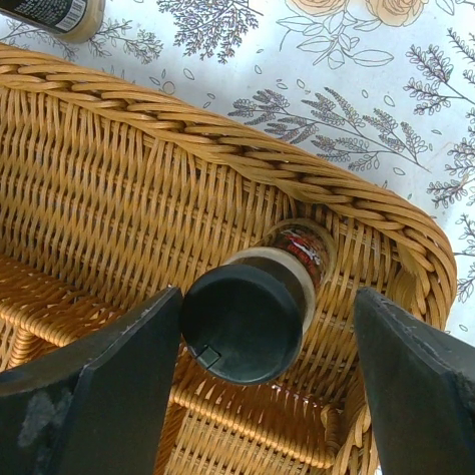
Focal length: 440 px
Operator: how far is the hand from the black cap at the finger tips
Robot: The fingertips are 1.7 centimeters from the black cap.
Operator: Along the gripper's pointing direction, how far is the fingertip plane from the wicker tray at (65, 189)?
Robot: 11.1 centimeters along the approach axis.
Operator: Where is the wicker tray left-right relative to the gripper fingers, and how far?
Robot: Roughly 12.4 centimeters left.
